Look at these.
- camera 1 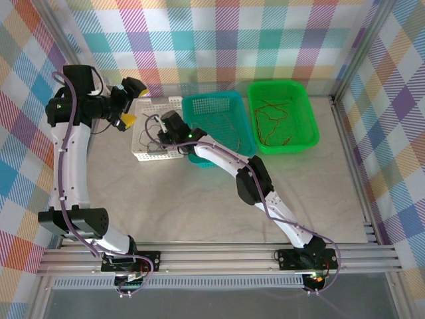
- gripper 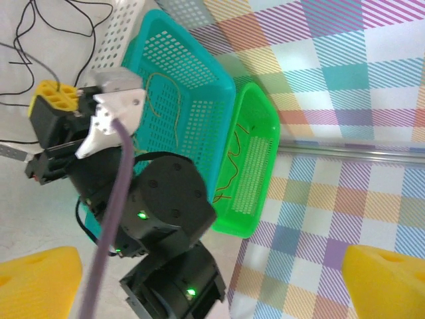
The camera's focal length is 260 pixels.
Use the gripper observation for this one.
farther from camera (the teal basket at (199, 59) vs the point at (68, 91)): teal basket at (199, 59)
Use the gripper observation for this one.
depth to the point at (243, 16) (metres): 0.499
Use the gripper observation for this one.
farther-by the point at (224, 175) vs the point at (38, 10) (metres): 0.403
